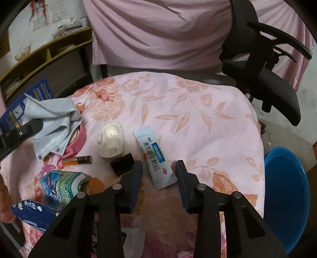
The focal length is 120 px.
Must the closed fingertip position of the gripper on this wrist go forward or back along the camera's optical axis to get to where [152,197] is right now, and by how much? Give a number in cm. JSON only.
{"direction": "back", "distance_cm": 3.1}

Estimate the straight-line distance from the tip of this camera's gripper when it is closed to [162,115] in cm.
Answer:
6.8

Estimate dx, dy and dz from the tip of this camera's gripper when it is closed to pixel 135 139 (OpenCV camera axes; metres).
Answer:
(-0.027, -0.027, 0.016)

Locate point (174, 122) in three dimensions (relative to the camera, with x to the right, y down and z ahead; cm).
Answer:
(2.2, -1.2, 15.4)

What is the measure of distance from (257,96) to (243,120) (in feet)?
1.109

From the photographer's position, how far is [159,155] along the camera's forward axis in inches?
4.95

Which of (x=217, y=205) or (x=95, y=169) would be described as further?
(x=95, y=169)

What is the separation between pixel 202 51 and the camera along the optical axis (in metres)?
0.668

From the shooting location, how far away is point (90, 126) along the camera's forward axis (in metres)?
0.158

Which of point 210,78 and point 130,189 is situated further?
point 210,78

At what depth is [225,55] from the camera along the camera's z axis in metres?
0.476

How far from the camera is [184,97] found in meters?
0.172

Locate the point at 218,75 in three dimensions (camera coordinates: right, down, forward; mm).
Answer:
(481, -441, 793)

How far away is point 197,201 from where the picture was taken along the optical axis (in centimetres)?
6.5

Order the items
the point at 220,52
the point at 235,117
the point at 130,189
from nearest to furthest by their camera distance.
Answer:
the point at 130,189 → the point at 235,117 → the point at 220,52

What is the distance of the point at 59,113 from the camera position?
0.325ft

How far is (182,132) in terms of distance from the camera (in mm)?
144

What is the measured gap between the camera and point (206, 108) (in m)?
0.156

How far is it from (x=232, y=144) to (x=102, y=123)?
0.565 ft

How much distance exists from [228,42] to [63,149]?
0.579m

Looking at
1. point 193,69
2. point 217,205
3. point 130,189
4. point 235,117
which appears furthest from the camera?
point 193,69

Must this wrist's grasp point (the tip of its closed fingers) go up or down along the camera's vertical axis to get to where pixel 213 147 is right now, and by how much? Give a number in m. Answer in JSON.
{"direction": "up", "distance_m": 0.020}

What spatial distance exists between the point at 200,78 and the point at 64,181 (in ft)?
3.345

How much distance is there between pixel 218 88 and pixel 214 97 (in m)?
0.026

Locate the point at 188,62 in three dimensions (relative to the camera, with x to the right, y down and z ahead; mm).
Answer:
(229, -508, 774)

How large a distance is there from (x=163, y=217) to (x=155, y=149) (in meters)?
0.071
